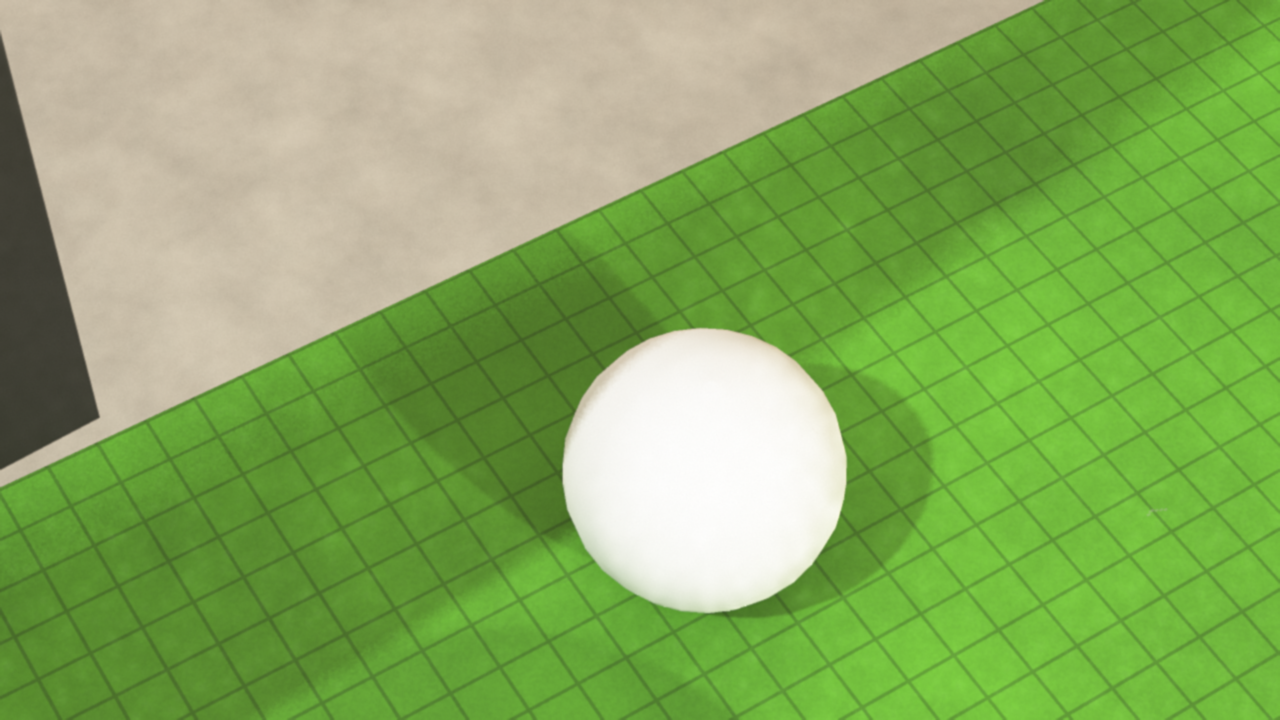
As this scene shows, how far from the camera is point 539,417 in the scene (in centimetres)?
45.6

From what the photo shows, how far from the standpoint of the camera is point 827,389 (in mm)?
461

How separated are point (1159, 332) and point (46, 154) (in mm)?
1027

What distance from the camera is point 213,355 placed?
1318mm

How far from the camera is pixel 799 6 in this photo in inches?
58.30

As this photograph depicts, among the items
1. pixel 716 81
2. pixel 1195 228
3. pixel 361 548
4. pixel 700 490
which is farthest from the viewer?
pixel 716 81

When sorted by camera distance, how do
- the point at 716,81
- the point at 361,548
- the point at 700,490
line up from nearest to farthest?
1. the point at 700,490
2. the point at 361,548
3. the point at 716,81

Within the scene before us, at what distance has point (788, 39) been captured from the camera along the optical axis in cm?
146.5

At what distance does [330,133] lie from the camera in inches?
55.60

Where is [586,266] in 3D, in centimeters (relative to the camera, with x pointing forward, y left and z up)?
(47.7, 1.0, 1.8)

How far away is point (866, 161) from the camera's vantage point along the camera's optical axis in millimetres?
495

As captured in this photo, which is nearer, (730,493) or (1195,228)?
(730,493)

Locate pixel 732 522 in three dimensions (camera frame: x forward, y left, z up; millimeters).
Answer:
(399, -15, -26)

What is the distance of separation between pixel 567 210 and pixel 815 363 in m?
0.93

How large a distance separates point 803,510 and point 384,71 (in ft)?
3.51

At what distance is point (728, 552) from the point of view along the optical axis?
401mm

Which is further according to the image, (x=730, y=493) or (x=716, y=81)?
(x=716, y=81)

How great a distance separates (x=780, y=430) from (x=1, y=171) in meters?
0.16

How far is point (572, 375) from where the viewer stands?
462 millimetres

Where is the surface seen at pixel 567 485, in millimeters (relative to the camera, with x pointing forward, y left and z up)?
(415, 12, -21)

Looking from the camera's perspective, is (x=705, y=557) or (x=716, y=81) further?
(x=716, y=81)

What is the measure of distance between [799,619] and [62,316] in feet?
0.56

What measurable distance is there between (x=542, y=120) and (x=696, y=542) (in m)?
1.04
